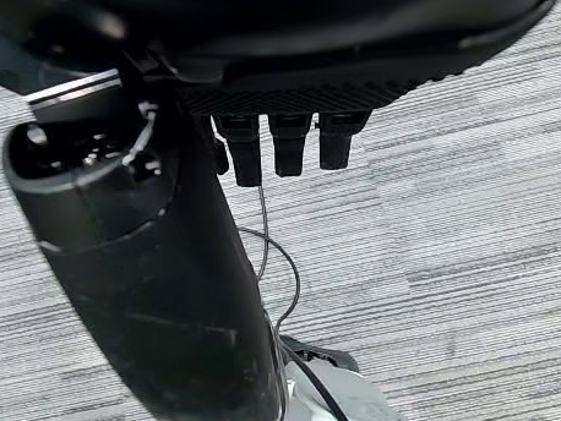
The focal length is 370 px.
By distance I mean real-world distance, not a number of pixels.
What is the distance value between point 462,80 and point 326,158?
707 millimetres

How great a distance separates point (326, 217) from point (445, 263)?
0.21m

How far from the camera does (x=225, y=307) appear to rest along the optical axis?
7.9 centimetres

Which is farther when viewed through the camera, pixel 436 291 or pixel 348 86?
pixel 436 291

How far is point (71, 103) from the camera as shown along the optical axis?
0.06 m

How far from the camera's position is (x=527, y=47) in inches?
29.13

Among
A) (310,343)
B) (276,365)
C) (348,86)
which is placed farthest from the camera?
(310,343)

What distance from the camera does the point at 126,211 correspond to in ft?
0.20

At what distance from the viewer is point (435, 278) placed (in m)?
0.65

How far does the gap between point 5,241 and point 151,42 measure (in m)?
0.84

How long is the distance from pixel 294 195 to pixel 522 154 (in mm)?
404

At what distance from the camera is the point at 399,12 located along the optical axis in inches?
2.01

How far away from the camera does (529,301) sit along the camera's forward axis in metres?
0.64

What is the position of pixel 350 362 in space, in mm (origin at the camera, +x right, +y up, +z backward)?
(110, -240, -607)

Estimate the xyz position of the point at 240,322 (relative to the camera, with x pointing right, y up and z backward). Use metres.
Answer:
(-0.009, -0.025, -0.083)

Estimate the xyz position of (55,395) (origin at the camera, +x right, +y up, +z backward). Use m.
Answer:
(-0.393, -0.324, -0.632)

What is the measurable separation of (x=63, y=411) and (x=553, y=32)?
1.14 metres

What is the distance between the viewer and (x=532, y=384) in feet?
2.00

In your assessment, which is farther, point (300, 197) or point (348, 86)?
point (300, 197)

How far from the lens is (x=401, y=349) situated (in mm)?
624

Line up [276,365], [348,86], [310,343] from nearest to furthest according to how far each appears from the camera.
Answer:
[348,86] < [276,365] < [310,343]
